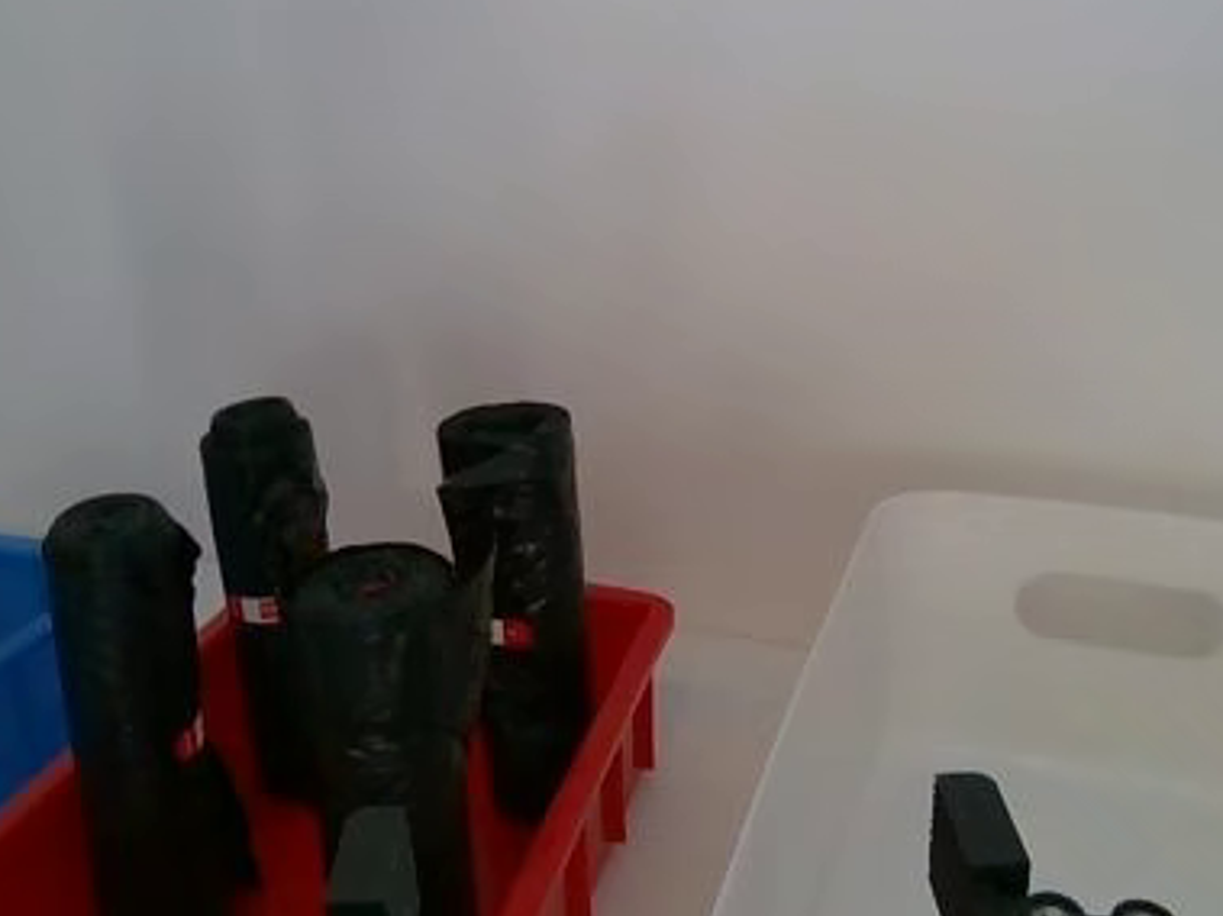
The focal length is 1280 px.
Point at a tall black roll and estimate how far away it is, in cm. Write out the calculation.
Pixel: (166, 820)
Edge pixels: (72, 744), (199, 721)
Apparent size = √((199 - 72)² + (744 - 721)²) = 129 px
True size ≈ 3.7 cm
Distance from the camera = focal length × true size / apparent size = 1280 × 3.7 / 129 = 36.7 cm
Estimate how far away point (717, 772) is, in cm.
52.5
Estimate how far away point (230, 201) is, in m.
0.615
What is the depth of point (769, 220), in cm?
54.7
